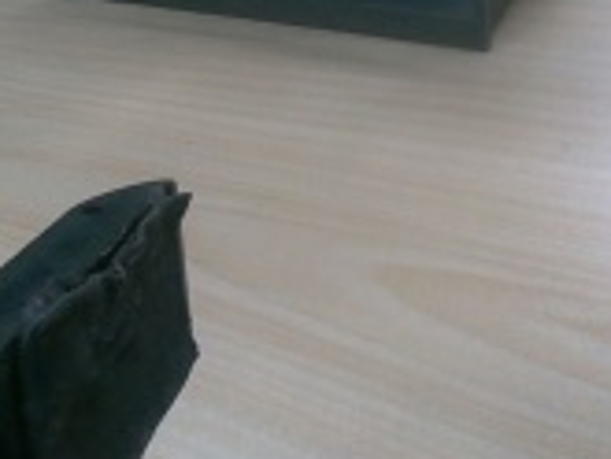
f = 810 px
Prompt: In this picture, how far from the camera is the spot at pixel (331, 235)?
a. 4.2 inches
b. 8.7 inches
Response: b

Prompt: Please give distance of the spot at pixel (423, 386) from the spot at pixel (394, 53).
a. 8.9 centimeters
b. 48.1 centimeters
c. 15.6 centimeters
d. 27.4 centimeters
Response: c

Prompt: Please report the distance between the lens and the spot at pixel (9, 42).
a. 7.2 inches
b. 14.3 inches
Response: b

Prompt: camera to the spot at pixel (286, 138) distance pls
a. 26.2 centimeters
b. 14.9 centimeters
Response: a

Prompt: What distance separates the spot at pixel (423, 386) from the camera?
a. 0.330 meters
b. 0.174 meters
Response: b

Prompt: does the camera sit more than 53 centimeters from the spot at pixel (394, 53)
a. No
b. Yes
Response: a

